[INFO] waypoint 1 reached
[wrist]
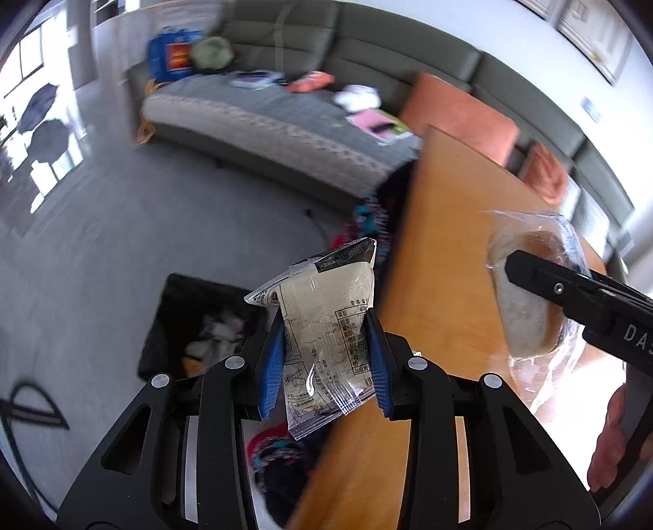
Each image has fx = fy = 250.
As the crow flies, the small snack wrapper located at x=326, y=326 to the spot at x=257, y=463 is 0.441 m.
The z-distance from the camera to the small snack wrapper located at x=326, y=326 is 0.105 m.
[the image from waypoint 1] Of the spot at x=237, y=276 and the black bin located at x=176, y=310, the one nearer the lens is the black bin located at x=176, y=310.
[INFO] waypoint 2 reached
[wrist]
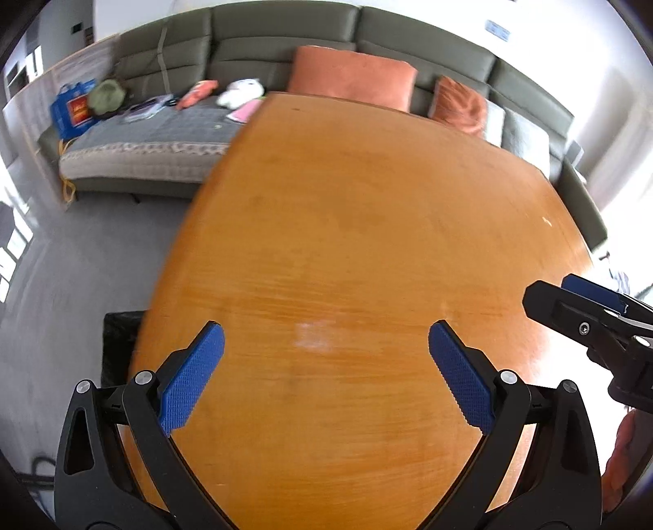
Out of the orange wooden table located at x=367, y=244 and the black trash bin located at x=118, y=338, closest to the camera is the orange wooden table.
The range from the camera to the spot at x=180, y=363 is 0.074 m.
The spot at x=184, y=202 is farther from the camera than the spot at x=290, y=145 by 0.779 m.
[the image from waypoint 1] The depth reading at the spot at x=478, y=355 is 0.210 m.
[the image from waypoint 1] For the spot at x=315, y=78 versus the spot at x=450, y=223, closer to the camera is the spot at x=450, y=223.
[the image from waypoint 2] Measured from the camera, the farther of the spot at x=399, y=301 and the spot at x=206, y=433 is the spot at x=399, y=301.
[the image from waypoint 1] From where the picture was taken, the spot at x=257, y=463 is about 0.341 m away.
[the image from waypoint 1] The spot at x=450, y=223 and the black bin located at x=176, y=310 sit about 0.742 m from each other.
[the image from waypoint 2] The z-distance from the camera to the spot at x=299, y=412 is 0.155 m.
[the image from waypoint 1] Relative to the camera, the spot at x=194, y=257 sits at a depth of 0.926 m.
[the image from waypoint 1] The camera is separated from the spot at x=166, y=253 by 0.907 m.
